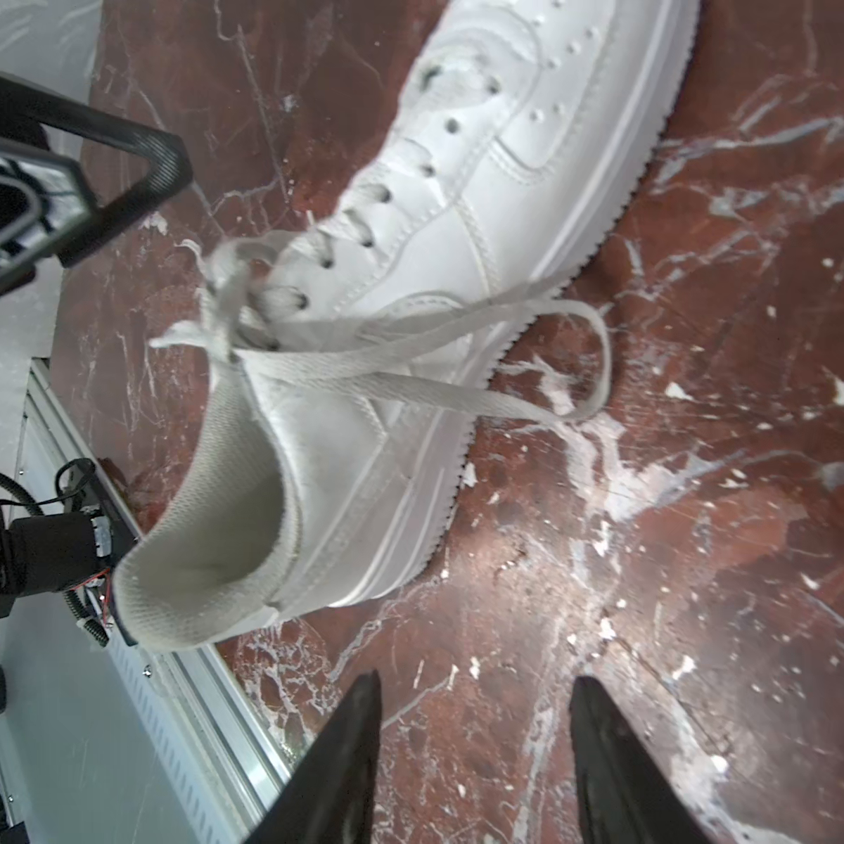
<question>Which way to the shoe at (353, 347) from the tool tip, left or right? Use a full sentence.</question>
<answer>To bring the tool in line with the shoe at (353, 347), nudge it left.</answer>
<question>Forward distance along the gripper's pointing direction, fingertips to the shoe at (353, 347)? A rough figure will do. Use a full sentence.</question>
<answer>In the gripper's forward direction, the gap from the tips to the shoe at (353, 347) measures 8 cm.</answer>
